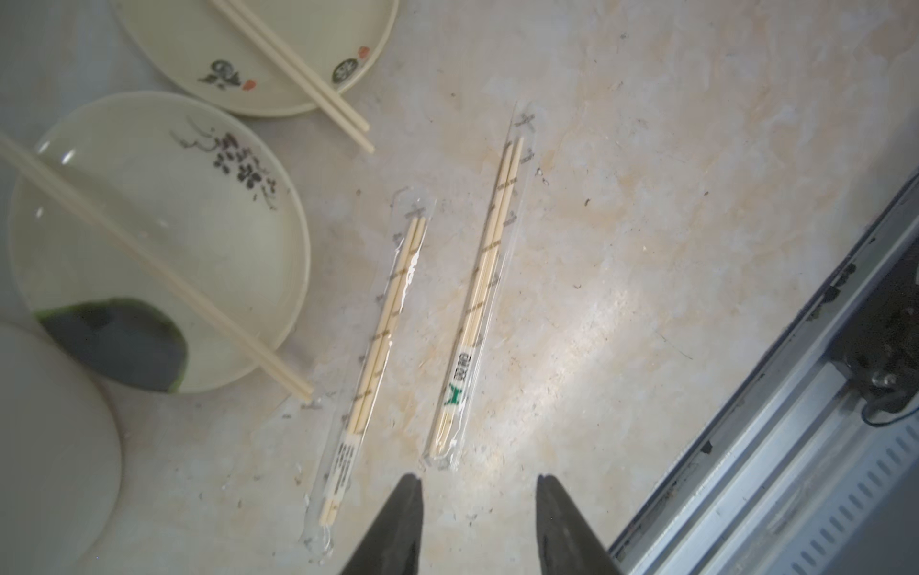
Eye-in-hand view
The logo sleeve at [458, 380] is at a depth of 21.0 centimeters.
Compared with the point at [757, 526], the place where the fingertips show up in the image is higher.
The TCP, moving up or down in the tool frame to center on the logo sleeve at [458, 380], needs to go 4.8 centimeters down.
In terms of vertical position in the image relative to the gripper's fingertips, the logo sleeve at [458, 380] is further up.
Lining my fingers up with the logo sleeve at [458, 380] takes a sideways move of 0.8 centimeters left.
